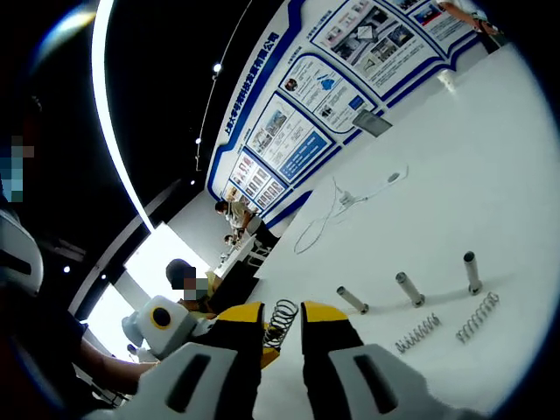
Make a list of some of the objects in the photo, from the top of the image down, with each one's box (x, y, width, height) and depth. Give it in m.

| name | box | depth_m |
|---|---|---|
| white cable | [293, 165, 115, 90] | 0.412 |
| metal cylinder | [396, 272, 29, 36] | 0.147 |
| metal cylinder | [337, 286, 32, 28] | 0.213 |

